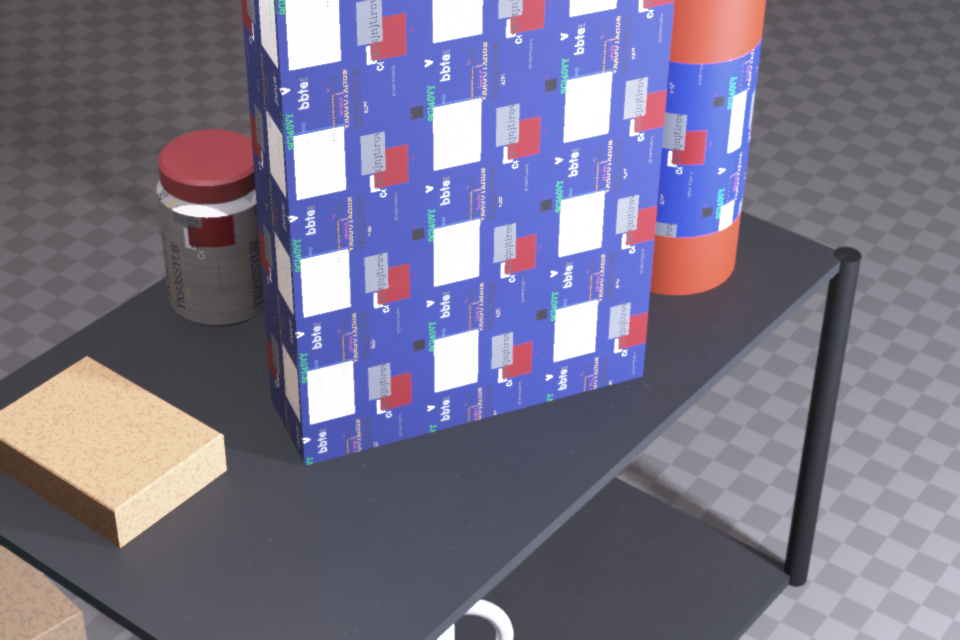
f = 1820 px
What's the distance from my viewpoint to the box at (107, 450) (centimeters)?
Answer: Around 89.2 cm.
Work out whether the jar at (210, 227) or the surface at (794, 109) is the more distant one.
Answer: The surface at (794, 109).
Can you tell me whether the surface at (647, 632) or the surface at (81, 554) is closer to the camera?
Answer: The surface at (81, 554).
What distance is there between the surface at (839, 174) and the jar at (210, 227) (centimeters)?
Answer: Around 83.1 cm.
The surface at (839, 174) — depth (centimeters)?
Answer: Around 164.7 cm.
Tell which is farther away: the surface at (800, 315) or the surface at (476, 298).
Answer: The surface at (800, 315).
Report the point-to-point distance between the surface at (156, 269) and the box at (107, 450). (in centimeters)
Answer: Around 64.1 cm.
